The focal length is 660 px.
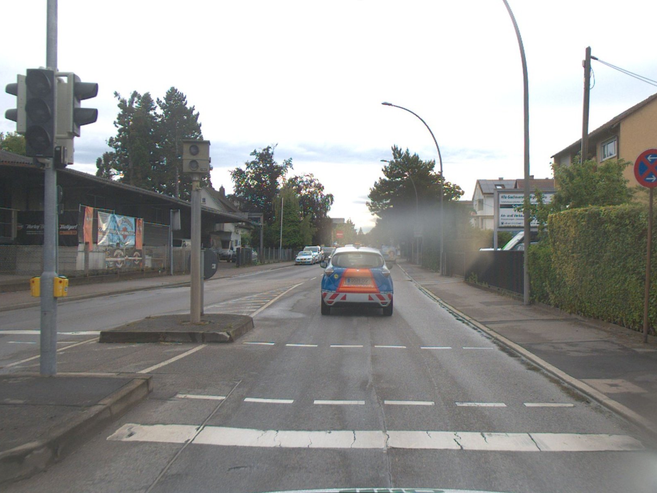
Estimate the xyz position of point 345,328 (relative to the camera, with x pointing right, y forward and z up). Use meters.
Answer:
(0.35, 13.54, -1.58)

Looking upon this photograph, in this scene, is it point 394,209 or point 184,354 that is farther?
point 394,209

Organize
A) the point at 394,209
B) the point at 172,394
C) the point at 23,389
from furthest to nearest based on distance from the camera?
1. the point at 394,209
2. the point at 172,394
3. the point at 23,389

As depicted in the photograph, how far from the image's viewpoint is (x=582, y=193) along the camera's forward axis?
16.0 metres

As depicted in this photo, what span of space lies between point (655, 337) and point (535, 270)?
21.4 ft

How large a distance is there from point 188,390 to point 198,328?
4.06 metres

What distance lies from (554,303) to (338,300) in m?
5.31

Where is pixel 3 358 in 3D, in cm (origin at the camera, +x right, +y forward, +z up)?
(-465, 971, -153)

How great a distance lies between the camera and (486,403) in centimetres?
672

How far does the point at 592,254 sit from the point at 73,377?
9.71m

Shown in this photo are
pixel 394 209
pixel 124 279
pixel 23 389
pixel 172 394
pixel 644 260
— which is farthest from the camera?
pixel 394 209

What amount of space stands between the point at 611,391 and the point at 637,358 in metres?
2.18

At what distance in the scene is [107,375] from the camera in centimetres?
802

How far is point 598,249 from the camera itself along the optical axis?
1250 centimetres

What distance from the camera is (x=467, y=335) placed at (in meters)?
12.5

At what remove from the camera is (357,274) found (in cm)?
1482

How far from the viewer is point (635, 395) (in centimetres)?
679

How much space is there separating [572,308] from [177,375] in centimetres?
965

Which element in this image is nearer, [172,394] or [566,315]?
[172,394]

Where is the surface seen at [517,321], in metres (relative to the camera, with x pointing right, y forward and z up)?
(4.06, 14.09, -1.54)

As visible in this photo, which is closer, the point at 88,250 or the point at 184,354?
the point at 184,354

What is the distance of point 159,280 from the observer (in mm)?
32536

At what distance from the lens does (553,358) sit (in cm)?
923
